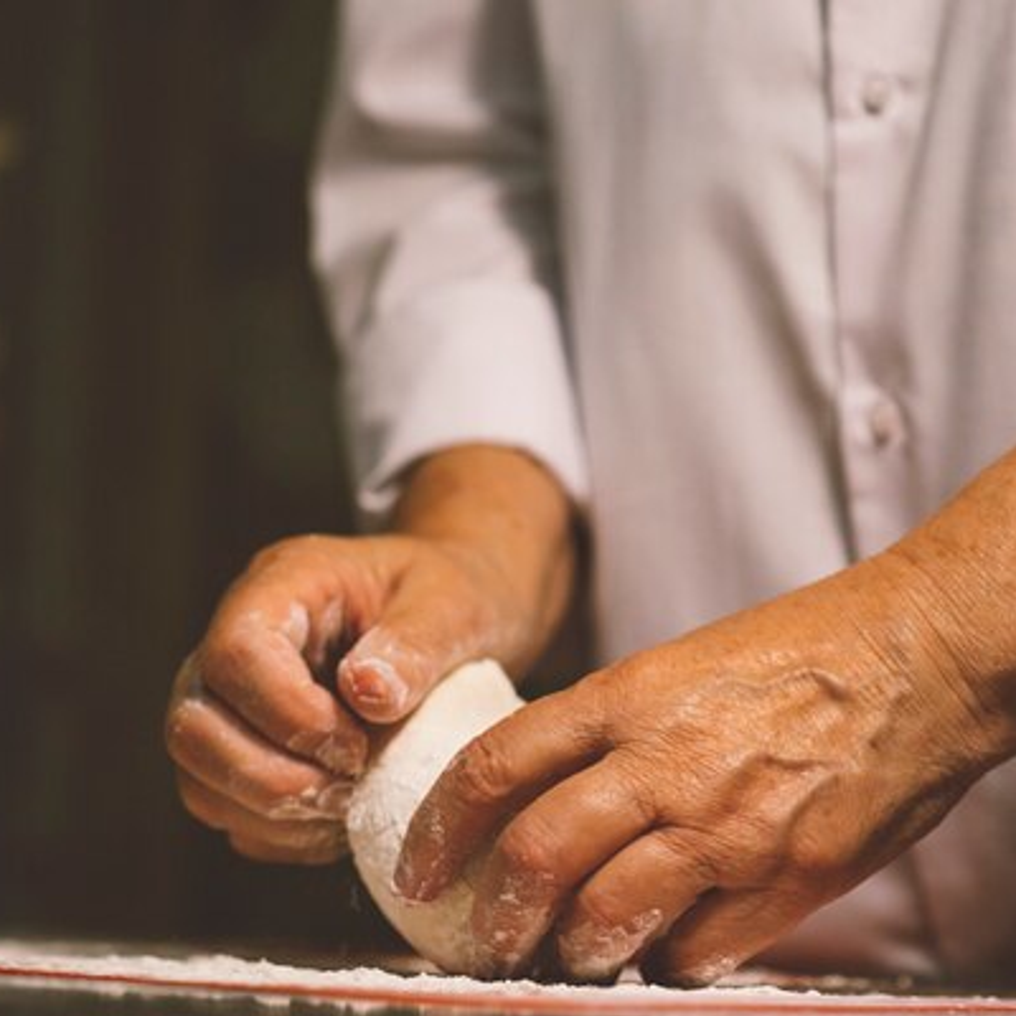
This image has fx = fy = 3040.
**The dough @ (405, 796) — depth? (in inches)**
That's 37 inches.

